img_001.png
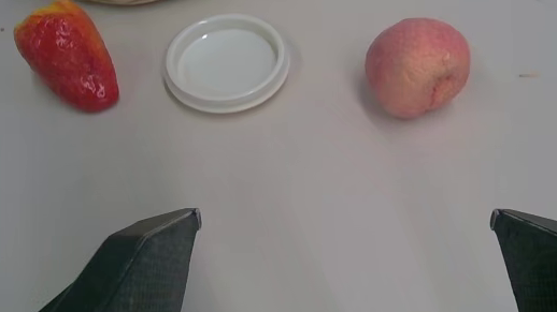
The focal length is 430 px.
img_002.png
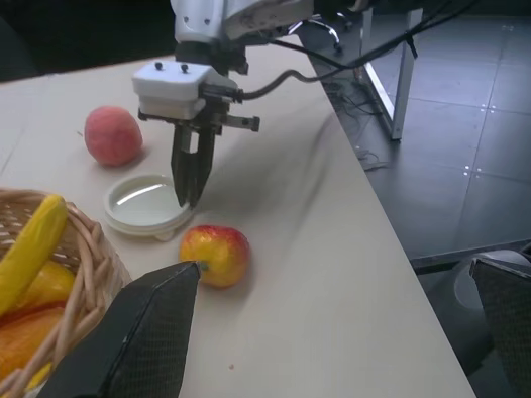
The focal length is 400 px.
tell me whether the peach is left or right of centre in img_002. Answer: left
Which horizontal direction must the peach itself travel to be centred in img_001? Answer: left
